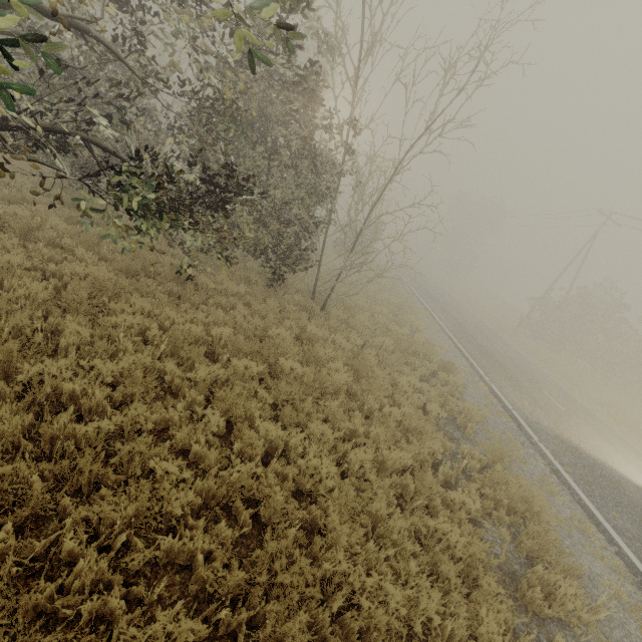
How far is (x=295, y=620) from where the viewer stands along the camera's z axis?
297cm

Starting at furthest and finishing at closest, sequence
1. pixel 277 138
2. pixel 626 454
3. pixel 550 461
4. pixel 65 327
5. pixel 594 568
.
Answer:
1. pixel 626 454
2. pixel 277 138
3. pixel 550 461
4. pixel 594 568
5. pixel 65 327

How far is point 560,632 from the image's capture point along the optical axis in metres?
4.38

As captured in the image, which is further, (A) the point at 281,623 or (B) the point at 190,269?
(B) the point at 190,269

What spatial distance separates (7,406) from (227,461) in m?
2.55

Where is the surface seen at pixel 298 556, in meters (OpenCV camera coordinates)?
(-0.24, 2.53, 3.45)

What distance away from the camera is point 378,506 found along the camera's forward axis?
182 inches

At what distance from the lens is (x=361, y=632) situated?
3467mm

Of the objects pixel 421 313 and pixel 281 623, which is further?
pixel 421 313

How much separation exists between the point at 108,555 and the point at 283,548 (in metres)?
1.59

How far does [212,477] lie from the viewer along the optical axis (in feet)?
13.2

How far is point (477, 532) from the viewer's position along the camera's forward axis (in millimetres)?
5148

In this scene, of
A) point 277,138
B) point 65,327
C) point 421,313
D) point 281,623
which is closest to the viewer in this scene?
point 281,623

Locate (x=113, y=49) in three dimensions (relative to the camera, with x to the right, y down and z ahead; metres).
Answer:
(-3.71, -4.85, 5.74)

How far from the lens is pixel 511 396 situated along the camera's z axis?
11984mm

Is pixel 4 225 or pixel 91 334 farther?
pixel 4 225

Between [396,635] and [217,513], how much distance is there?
244 cm

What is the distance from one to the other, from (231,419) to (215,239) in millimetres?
4063

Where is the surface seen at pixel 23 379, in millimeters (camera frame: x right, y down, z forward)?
(-3648, 720, 3938)

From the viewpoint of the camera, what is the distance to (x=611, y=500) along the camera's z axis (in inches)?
316

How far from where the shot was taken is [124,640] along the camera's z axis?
2.69 meters

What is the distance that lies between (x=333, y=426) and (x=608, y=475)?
347 inches
